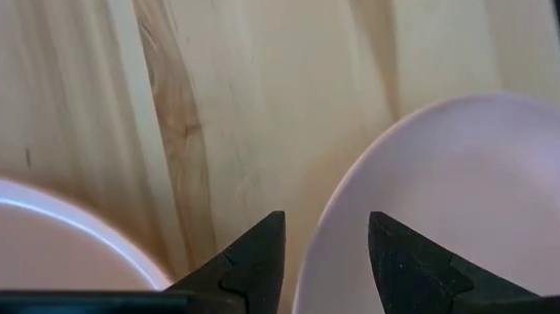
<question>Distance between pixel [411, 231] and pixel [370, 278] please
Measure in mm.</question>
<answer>They're about 67 mm apart.</answer>
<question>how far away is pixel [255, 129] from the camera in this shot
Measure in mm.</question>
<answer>141 mm or so.</answer>
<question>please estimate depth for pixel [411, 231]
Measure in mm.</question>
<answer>It's roughly 86 mm from the lens.</answer>
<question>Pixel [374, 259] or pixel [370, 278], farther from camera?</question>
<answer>Pixel [370, 278], I'd say.</answer>
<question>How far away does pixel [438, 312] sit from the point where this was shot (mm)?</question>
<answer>I'd estimate 61 mm.</answer>
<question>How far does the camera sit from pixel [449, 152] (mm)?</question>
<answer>Looks like 150 mm.</answer>
